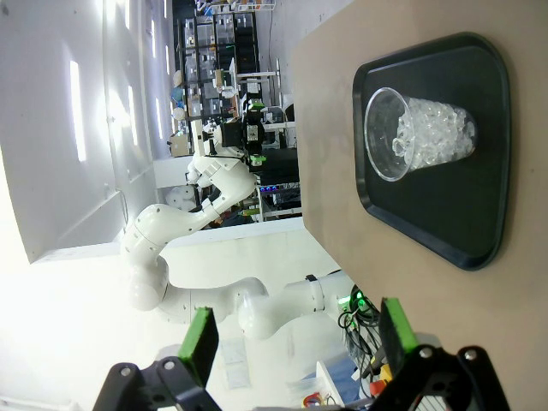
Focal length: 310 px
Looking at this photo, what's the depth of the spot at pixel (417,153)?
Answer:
263mm
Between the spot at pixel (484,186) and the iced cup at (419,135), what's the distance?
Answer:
104mm
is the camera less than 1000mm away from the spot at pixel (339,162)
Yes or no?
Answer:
yes
